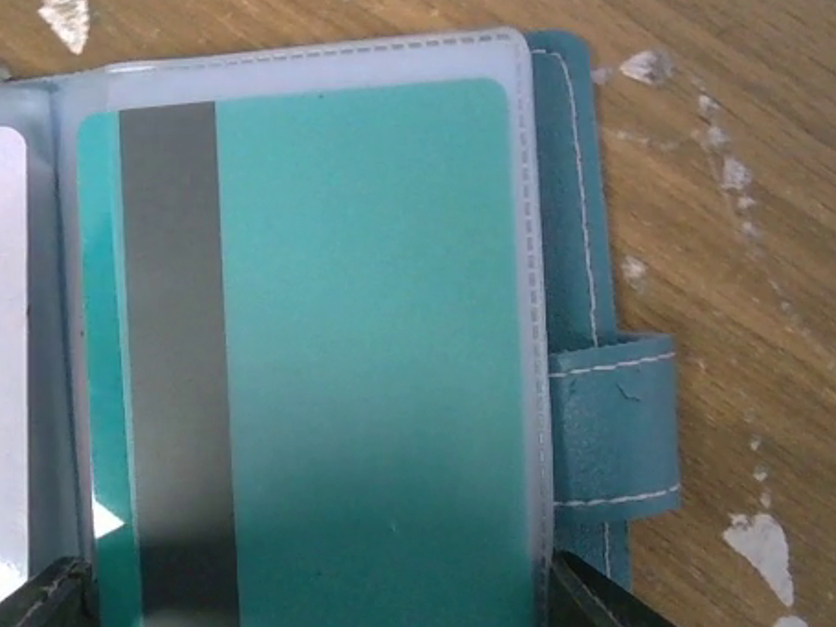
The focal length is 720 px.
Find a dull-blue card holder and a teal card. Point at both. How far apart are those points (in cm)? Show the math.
Dull-blue card holder: pixel (614, 385), depth ≈ 8.7 cm
Teal card: pixel (313, 392), depth ≈ 8.7 cm
Difference in the image plane ≈ 3.7 cm
Depth difference = 8.7 - 8.7 = 0.0 cm
Straight-line distance = sqrt(difference in the image plane^2 + depth difference^2) = sqrt(3.7^2 + 0.0^2) = 3.7 cm
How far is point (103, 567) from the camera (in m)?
0.090
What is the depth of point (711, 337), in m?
0.100
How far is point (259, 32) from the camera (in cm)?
10.4
